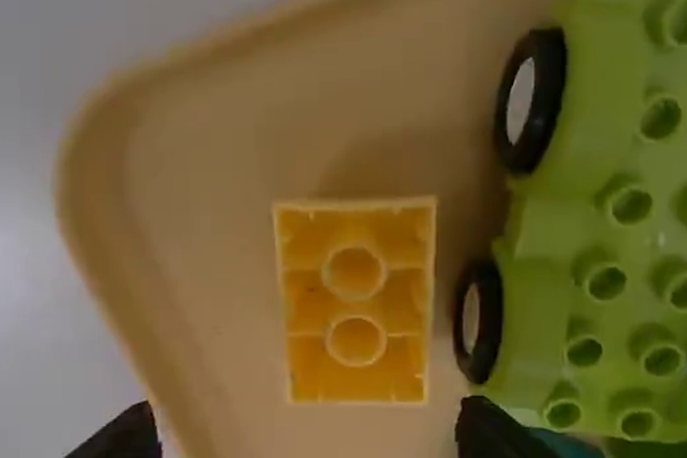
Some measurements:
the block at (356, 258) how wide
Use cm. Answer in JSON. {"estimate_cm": 3.1}
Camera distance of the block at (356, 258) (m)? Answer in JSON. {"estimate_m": 0.107}
